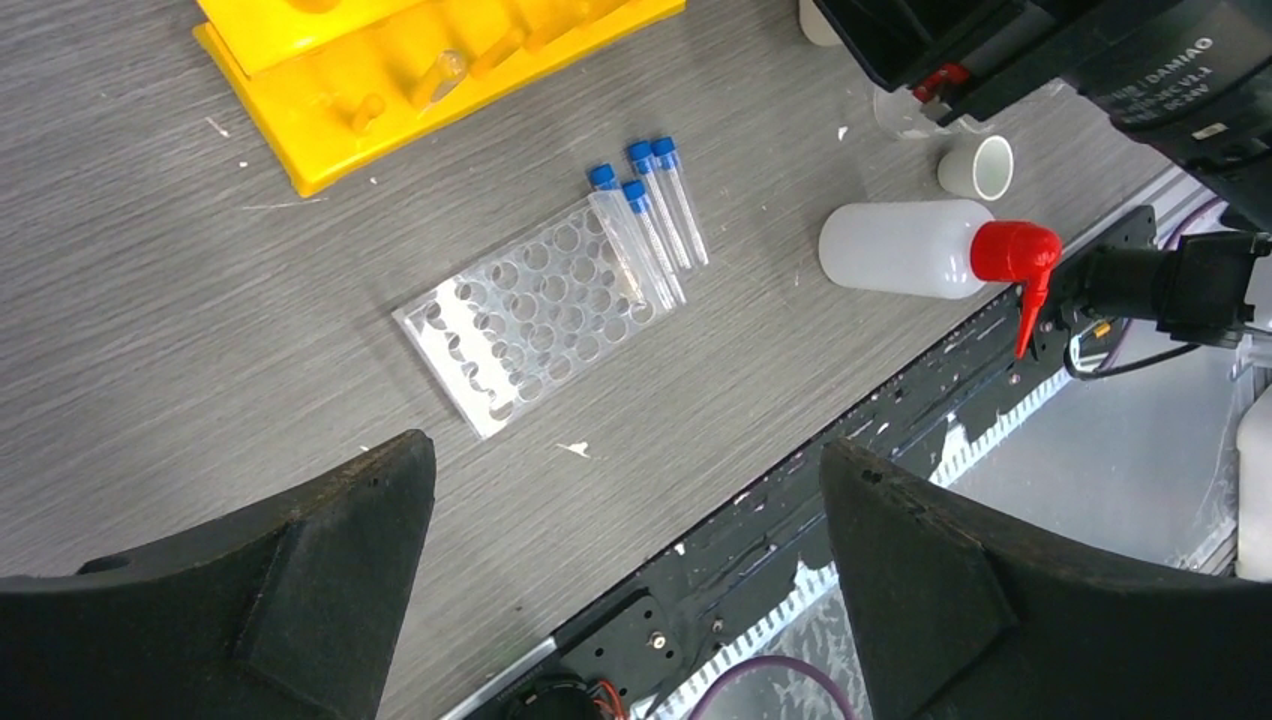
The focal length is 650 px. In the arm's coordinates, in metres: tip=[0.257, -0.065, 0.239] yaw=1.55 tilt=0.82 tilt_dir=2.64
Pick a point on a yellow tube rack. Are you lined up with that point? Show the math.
Yellow tube rack: pixel (356, 74)
Spot straight below the gripper: (448, 336)
Offset right in the picture ≈ -0.039 m
Offset up in the picture ≈ 0.124 m
Picture right, in the arm's axes = (cos(yaw), sin(yaw)) = (cos(1.55), sin(1.55)) = (0.021, 1.000)
Picture up, in the arm's axes = (-sin(yaw), cos(yaw)) = (-1.000, 0.021)
Move = offset right · picture right + offset up · picture up = -0.039 · (0.021, 1.000) + 0.124 · (-1.000, 0.021) = (-0.125, -0.036) m
New position = tip + move = (0.257, -0.065) + (-0.125, -0.036) = (0.132, -0.101) m
Length of the move = √((-0.125)² + (-0.036)²) = 0.130 m
Lined up (within 0.02 m)? 0.130 ≥ 0.02, so no
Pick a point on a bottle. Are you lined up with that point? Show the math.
Bottle: pixel (912, 248)
Spot straight below the gripper: (448, 336)
Offset right in the picture ≈ 0.257 m
Offset up in the picture ≈ 0.046 m
Picture right, in the arm's axes = (cos(yaw), sin(yaw)) = (cos(1.55), sin(1.55)) = (0.021, 1.000)
Picture up, in the arm's axes = (-sin(yaw), cos(yaw)) = (-1.000, 0.021)
Move = offset right · picture right + offset up · picture up = 0.257 · (0.021, 1.000) + 0.046 · (-1.000, 0.021) = (-0.041, 0.258) m
New position = tip + move = (0.257, -0.065) + (-0.041, 0.258) = (0.216, 0.193) m
Length of the move = √((-0.041)² + 0.258²) = 0.261 m
Lined up (within 0.02 m)? 0.261 ≥ 0.02, so no
